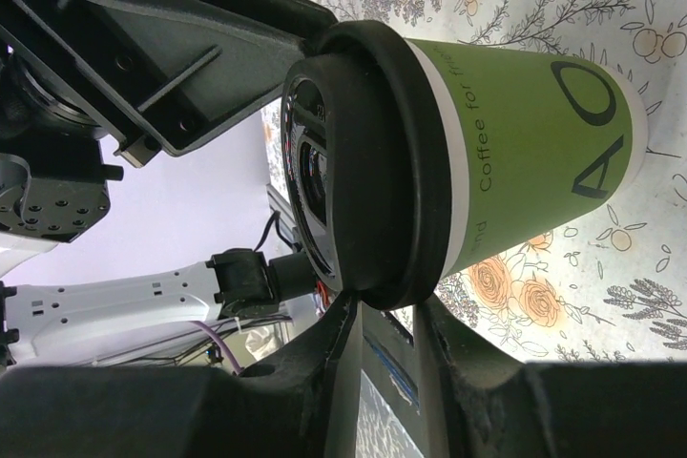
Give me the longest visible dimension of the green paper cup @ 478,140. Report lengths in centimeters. 11.3cm
